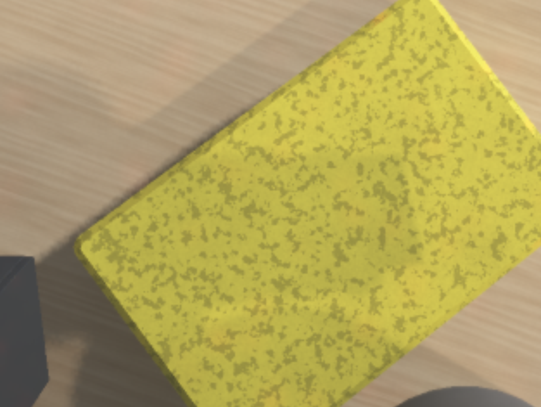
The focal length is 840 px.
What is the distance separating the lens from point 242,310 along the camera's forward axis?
0.19m

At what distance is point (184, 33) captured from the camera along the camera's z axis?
0.22 meters

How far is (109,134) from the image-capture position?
22.2 cm

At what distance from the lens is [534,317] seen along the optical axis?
21.9cm

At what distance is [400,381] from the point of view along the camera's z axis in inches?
8.68

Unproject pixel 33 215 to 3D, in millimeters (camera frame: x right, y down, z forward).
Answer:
(-60, 3, 223)

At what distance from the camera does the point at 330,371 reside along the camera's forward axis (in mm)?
190

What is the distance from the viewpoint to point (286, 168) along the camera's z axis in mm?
190

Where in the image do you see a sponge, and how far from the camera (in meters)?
(330, 229), 0.190 meters

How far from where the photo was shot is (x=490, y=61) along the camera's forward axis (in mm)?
219
